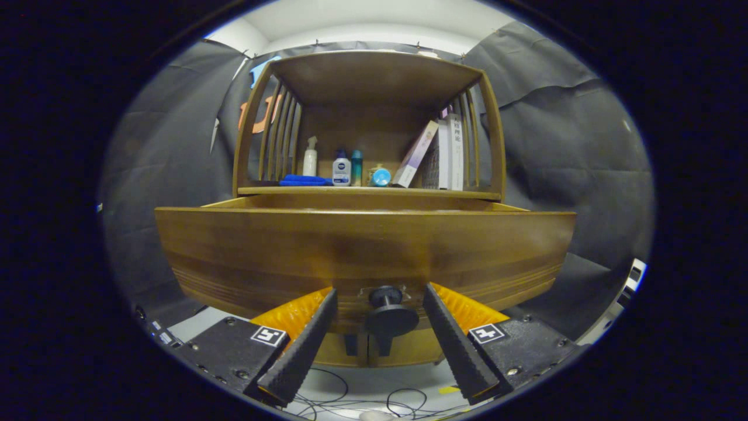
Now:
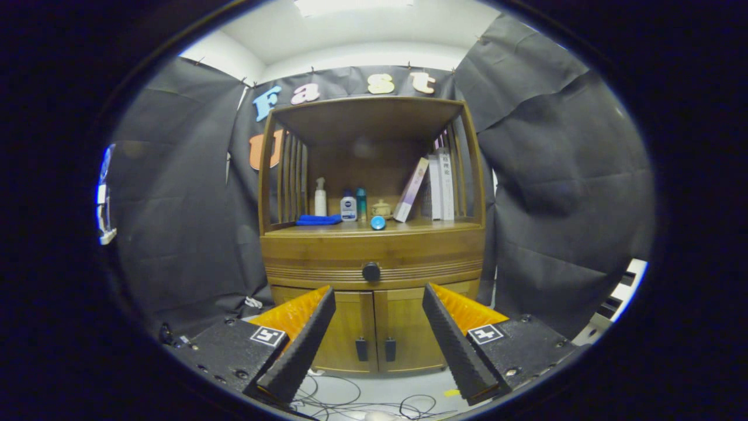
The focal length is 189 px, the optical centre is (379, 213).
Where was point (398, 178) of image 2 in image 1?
[400, 144]
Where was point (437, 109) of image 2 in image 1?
[452, 73]
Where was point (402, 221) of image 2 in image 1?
[404, 186]
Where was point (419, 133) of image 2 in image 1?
[427, 99]
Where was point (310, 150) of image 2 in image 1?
[304, 110]
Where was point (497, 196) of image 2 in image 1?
hidden
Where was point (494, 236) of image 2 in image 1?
hidden
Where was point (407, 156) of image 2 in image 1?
[411, 123]
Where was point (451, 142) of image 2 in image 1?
[464, 110]
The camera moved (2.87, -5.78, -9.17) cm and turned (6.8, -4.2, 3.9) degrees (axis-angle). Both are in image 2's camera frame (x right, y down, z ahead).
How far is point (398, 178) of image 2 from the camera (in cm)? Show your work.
In image 1: (400, 144)
Lens distortion: too large to triangulate
Depth by eye ≈ 77.6 cm
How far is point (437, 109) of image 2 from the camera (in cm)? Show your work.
In image 1: (452, 73)
Lens distortion: too large to triangulate
Depth by eye ≈ 46.0 cm
